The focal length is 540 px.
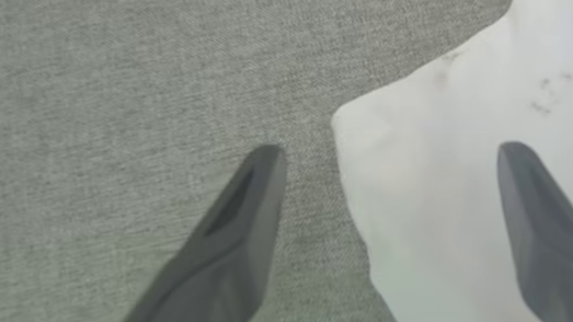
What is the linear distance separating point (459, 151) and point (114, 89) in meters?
0.105

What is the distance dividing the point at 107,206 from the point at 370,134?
0.078 meters

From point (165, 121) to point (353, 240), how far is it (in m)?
0.066

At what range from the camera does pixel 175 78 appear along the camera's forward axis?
6.70 inches

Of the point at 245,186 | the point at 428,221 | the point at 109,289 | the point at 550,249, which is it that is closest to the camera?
the point at 550,249

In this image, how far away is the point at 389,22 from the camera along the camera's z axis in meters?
0.155

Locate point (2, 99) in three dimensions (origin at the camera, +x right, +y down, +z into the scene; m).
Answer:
(-0.086, -0.020, 0.186)

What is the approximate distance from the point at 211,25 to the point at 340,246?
7.8 centimetres

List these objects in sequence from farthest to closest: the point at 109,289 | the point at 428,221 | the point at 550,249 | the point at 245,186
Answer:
the point at 109,289, the point at 428,221, the point at 245,186, the point at 550,249

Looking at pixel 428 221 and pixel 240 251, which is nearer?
pixel 240 251

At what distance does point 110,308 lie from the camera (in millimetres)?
164

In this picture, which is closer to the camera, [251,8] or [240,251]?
[240,251]

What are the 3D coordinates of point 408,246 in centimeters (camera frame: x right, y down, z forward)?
(3.2, 2.3, 14.0)

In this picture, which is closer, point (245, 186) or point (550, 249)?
point (550, 249)

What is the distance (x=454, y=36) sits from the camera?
0.488ft

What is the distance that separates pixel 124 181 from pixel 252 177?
0.271 feet

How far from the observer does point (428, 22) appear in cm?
15.1

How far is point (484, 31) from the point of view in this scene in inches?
5.63

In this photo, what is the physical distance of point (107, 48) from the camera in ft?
0.587

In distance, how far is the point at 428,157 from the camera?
0.140 m

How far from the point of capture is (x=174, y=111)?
168mm

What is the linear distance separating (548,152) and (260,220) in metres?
0.083

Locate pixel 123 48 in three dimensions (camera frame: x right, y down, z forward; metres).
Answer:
(-0.049, -0.035, 0.177)
